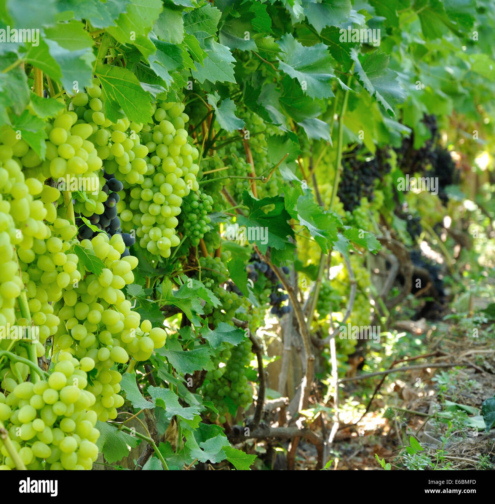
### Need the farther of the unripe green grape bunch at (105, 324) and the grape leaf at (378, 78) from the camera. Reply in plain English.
Measured from the camera, the farther of the unripe green grape bunch at (105, 324) and the grape leaf at (378, 78) is the grape leaf.

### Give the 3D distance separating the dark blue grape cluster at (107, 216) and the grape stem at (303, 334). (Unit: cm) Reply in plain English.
The real-world distance between the dark blue grape cluster at (107, 216) and the grape stem at (303, 334) is approximately 55.2 cm.

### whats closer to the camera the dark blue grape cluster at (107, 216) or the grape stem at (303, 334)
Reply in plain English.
When the dark blue grape cluster at (107, 216) and the grape stem at (303, 334) are compared by distance to the camera, the closer is the dark blue grape cluster.

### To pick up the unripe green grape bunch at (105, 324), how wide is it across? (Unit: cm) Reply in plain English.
The unripe green grape bunch at (105, 324) is approximately 10.9 cm in width.

